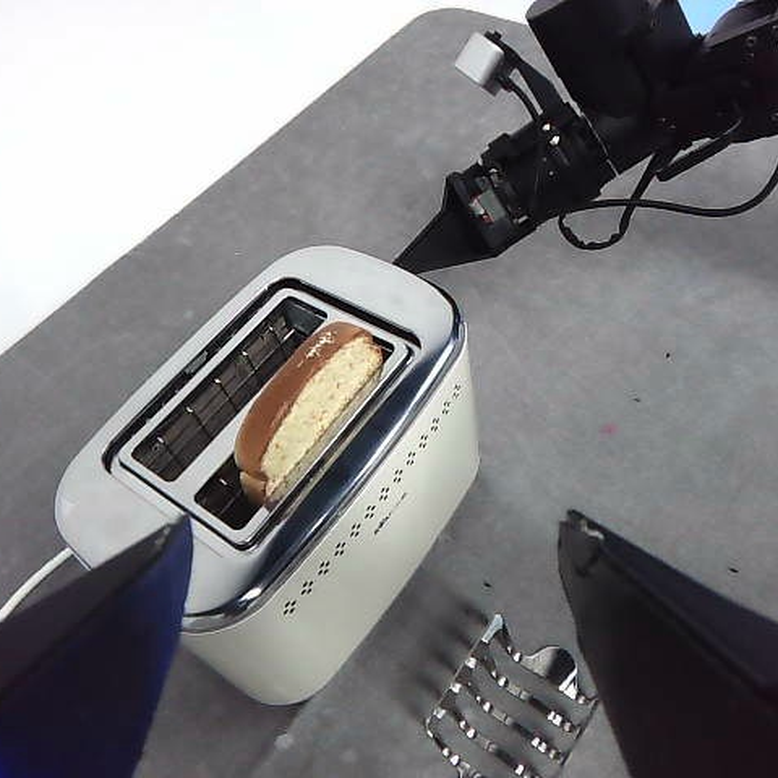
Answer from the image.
The answer for where the bread is vertically in the image relative to the toaster is up.
The gripper backs away from the bread by moving to the right.
With respect to the toaster, the fingertips show up on the right side of the frame.
